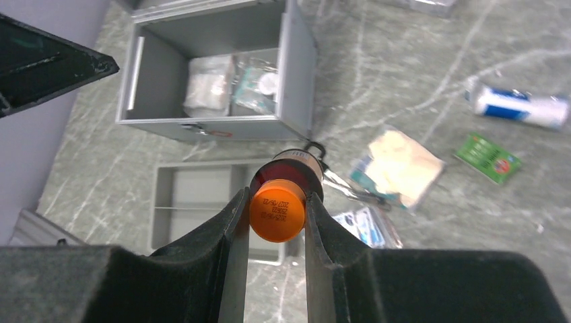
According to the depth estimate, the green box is 12.8 inches from the camera.
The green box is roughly 1.4 inches across.
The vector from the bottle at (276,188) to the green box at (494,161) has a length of 11.9 inches.
